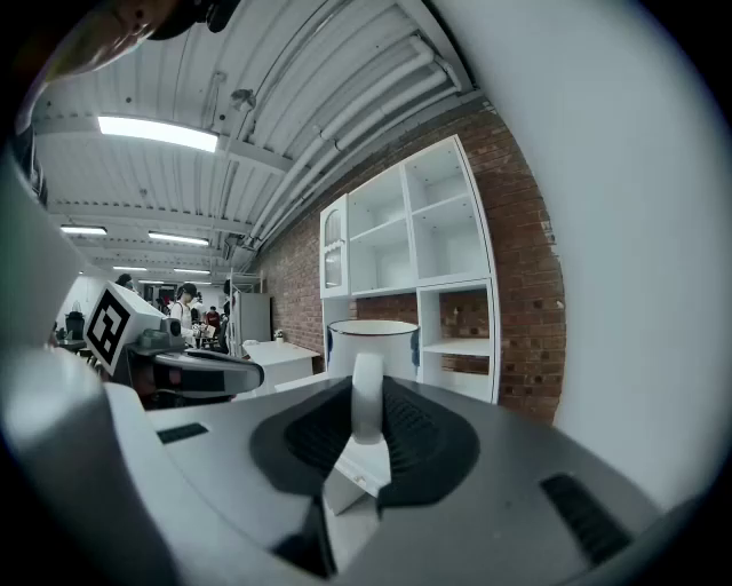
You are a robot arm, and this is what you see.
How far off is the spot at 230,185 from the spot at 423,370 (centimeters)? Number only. 323.7
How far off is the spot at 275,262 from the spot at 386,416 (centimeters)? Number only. 328.6
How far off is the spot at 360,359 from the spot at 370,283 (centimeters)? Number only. 99.4
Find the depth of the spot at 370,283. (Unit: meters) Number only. 1.102
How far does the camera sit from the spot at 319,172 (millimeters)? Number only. 1517
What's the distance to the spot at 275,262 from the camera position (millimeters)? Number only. 2854
